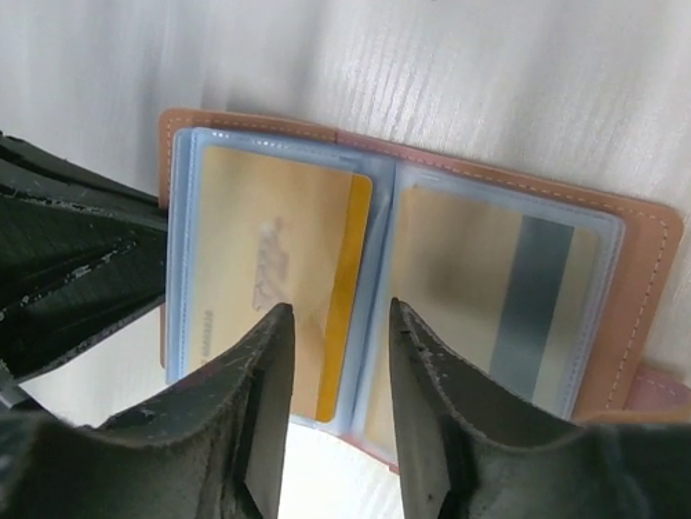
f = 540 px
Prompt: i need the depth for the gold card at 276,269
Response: 173 millimetres

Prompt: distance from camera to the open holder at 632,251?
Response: 132 millimetres

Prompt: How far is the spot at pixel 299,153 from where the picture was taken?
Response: 162 millimetres

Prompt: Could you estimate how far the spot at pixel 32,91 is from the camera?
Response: 255 millimetres

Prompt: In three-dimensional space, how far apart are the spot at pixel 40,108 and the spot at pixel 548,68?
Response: 230 millimetres

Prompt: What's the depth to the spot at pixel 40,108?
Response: 254 millimetres

